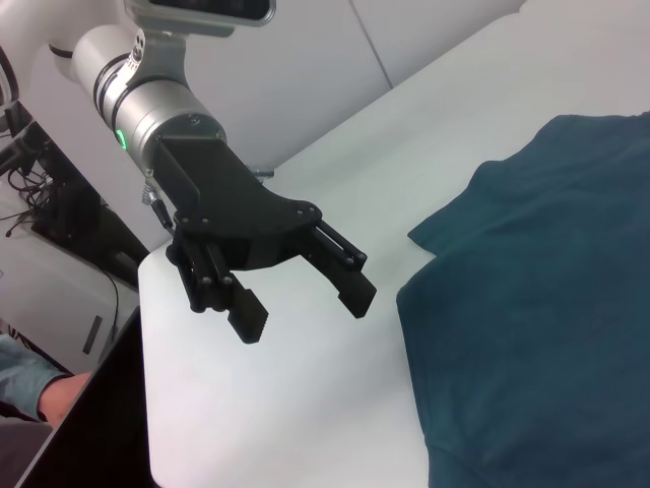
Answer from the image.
Find out if the spot at (175, 288) is farther than 20 in from the camera
Yes or no?
yes
So how far away from us is the spot at (342, 206) in this picture, in inches? Leave out the unit.
25.2
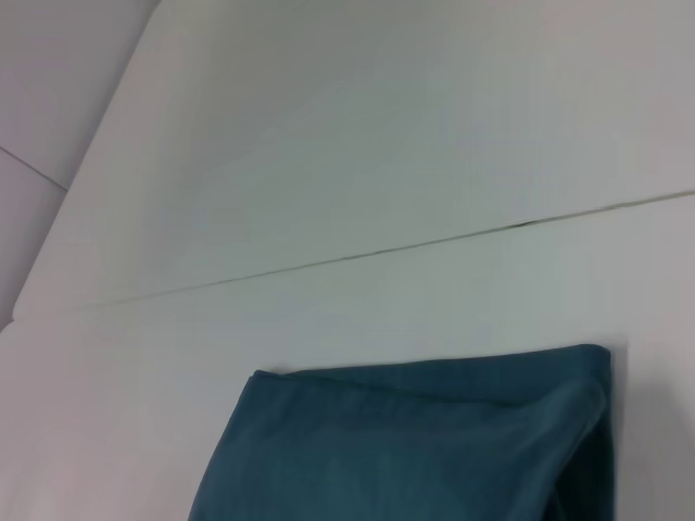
Find out if the spot at (312, 148) is farther than 49 in from the camera
Yes or no?
no
So how far away from us is the spot at (383, 421) in this picture, in inches? Leave out the unit.
15.5
